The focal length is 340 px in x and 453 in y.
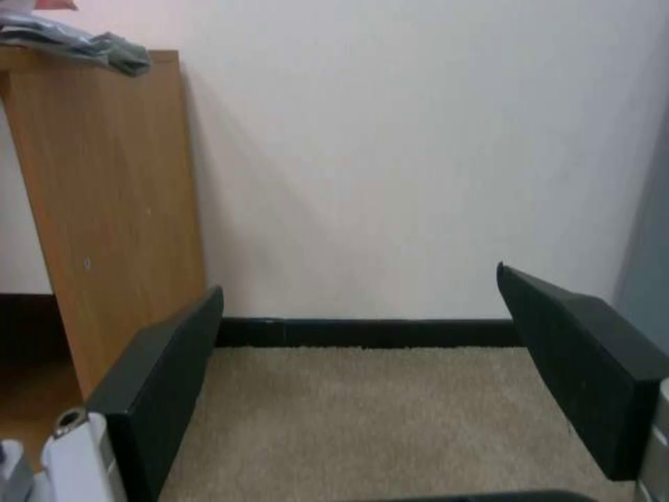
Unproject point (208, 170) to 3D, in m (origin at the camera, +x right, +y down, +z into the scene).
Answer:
(-0.228, -0.111, 0.613)

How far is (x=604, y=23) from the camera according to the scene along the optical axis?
53.4 cm

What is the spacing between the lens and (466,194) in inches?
24.50

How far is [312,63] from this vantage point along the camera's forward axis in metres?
0.558

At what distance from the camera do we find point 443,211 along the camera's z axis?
632 mm

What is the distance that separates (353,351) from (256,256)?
0.248 m

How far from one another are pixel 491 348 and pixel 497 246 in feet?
0.570

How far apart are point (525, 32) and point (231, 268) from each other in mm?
603

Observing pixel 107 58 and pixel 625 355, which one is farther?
pixel 107 58

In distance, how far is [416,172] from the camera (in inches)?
24.05

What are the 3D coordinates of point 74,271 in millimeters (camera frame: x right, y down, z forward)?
(-254, 14, 328)

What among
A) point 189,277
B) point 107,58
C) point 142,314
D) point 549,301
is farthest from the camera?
point 189,277

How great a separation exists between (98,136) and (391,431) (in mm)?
521

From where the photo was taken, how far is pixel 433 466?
0.524 metres

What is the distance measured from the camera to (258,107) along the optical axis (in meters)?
0.580

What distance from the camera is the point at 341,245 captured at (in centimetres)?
65.4

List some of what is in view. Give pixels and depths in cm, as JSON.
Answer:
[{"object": "garbage bag", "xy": [83, 46], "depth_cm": 27.3}]
